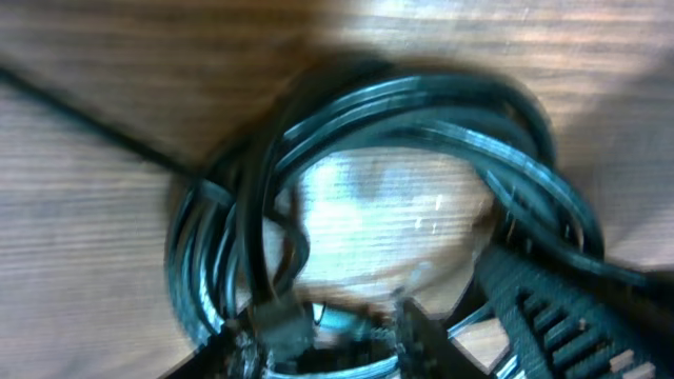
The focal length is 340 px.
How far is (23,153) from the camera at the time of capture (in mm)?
82

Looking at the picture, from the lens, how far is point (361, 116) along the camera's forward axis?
3.05 inches

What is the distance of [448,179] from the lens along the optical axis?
10.4 cm

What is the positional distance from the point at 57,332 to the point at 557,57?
0.191 metres

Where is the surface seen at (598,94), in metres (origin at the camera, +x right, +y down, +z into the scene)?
(0.070, -0.026, 0.091)

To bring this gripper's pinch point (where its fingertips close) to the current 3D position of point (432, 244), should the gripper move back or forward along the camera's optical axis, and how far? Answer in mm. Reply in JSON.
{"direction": "forward", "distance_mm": 29}

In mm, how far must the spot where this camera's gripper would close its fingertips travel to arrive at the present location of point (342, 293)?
43

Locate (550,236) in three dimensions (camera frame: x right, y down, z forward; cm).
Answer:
(6.0, 1.3, 9.6)

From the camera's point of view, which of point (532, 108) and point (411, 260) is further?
point (411, 260)

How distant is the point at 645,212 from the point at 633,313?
68mm

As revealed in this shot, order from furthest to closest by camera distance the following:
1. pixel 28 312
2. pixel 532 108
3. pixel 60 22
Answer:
1. pixel 28 312
2. pixel 532 108
3. pixel 60 22

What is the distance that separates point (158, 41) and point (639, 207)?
0.163 m

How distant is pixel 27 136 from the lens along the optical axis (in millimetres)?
79

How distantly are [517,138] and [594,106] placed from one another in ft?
0.086

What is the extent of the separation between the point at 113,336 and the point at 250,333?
0.346 ft

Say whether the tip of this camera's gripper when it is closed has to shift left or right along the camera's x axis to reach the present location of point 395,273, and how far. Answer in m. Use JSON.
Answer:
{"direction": "right", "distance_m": 0.023}

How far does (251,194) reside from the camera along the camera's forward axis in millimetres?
80

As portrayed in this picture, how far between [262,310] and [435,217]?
64 millimetres

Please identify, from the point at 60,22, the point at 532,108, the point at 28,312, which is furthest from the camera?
the point at 28,312

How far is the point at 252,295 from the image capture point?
3.37 inches

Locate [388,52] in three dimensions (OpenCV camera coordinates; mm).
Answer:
(11, -31, 77)

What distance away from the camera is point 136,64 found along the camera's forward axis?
0.072 metres

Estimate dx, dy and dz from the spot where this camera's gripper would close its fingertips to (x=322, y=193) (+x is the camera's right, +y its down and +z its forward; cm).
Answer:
(-0.4, -3.3, 0.6)

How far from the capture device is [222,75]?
75mm

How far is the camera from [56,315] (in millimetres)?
124

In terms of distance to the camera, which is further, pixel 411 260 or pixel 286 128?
pixel 411 260
